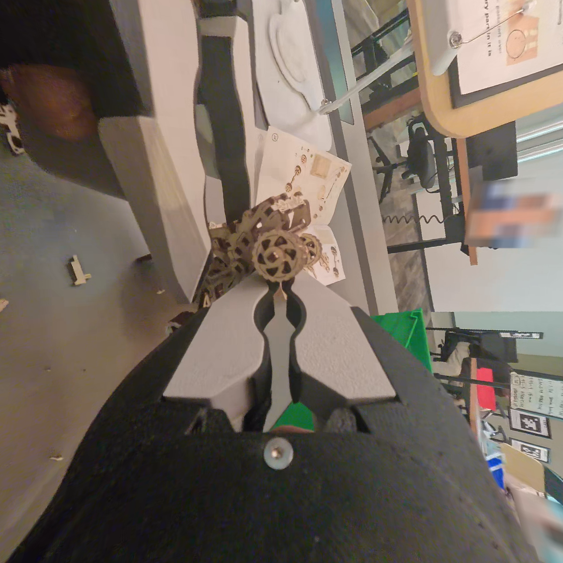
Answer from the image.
Judging by eye, the spot at (35,355) is 12.6 cm from the camera.
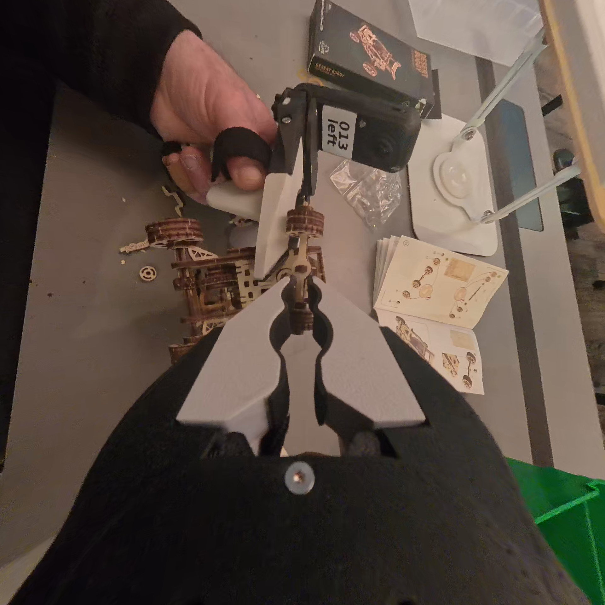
Judging by eye, the spot at (395,78) is 33.9 cm from the camera.
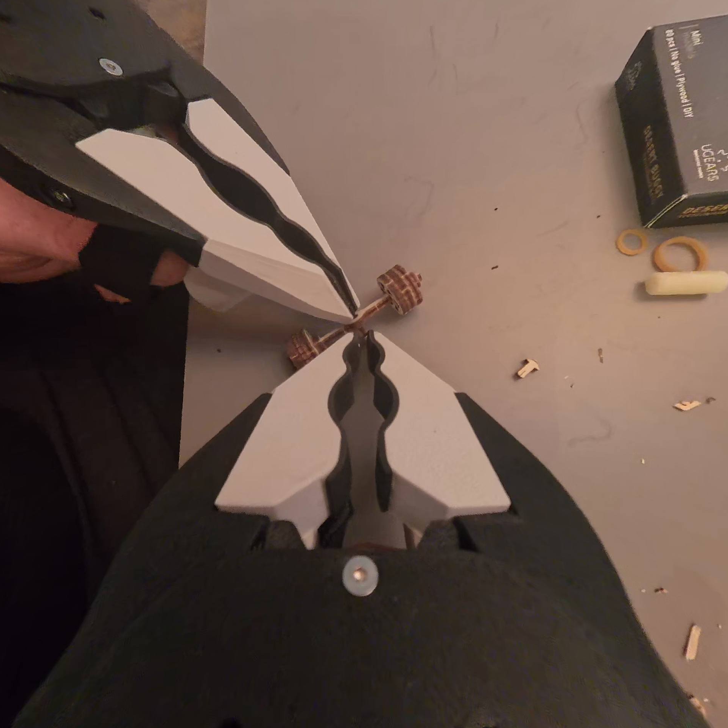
Judging by eye, the spot at (628,323) is 14.1 cm from the camera.
